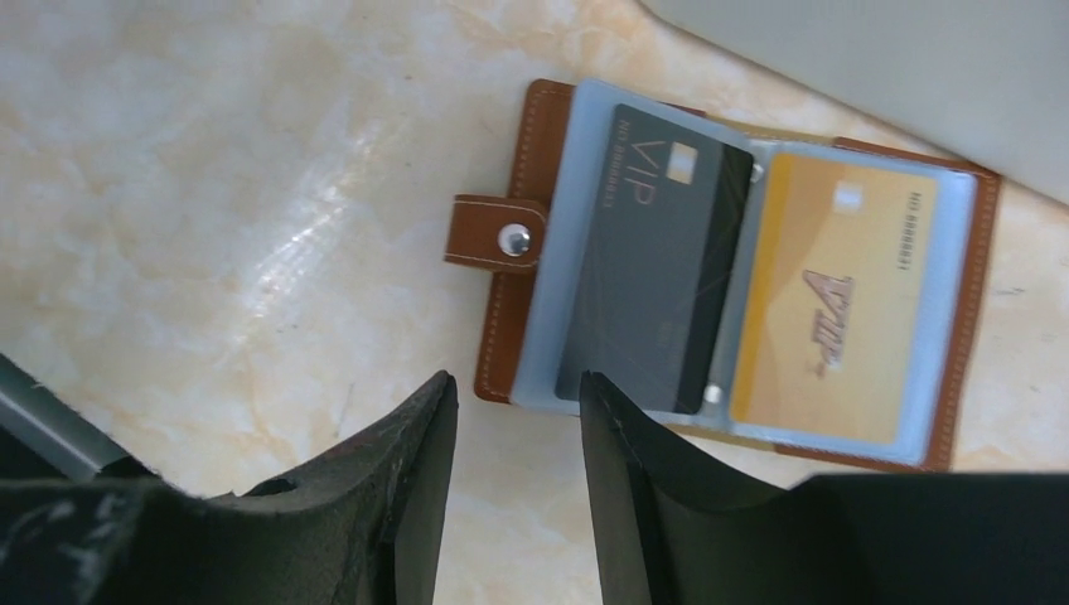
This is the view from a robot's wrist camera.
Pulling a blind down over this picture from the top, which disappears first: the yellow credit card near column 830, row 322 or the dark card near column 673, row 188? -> The dark card
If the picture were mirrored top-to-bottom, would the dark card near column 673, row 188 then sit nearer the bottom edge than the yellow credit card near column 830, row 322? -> Yes
